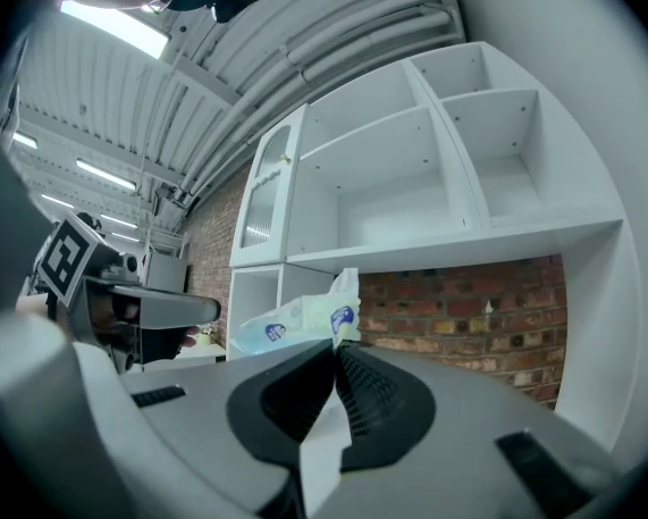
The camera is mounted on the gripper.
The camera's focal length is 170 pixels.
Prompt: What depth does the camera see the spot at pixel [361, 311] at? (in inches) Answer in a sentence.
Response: From the viewpoint of this photo, the spot at pixel [361, 311] is 23.4 in away.

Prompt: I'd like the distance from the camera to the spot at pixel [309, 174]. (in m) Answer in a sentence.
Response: From the lens, the spot at pixel [309, 174] is about 0.523 m away.

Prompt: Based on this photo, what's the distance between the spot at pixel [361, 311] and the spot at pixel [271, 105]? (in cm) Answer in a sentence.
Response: The direct distance between the spot at pixel [361, 311] and the spot at pixel [271, 105] works out to 149.0 cm.

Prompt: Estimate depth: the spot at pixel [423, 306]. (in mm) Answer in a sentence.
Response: The distance between the lens and the spot at pixel [423, 306] is 477 mm.

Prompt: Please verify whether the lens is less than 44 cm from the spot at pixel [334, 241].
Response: No

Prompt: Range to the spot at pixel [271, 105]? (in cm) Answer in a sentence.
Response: The camera is separated from the spot at pixel [271, 105] by 99.1 cm.

